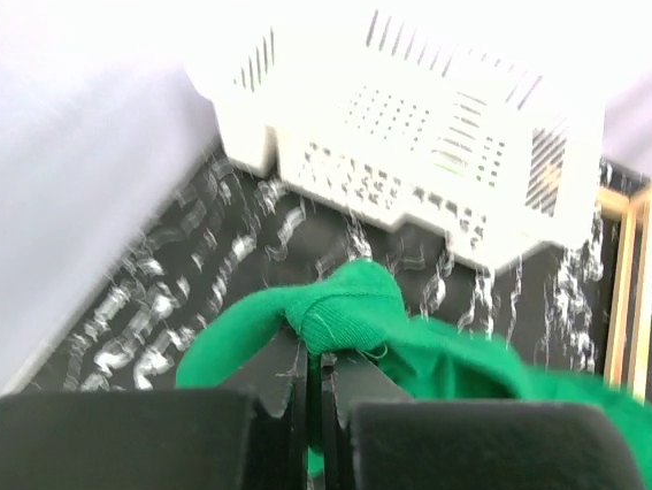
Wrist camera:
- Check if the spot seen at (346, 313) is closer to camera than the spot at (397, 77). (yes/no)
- Yes.
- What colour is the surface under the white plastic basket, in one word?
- Black
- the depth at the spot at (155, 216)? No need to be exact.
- 53 cm.
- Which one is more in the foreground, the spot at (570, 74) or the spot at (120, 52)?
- The spot at (120, 52).
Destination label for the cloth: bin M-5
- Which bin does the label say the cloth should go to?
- Bin M-5
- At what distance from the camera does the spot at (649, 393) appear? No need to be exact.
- 51 cm.
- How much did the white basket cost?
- The photo can't show what the basket cost.
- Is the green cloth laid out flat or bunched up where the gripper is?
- It is bunched up at the gripper.
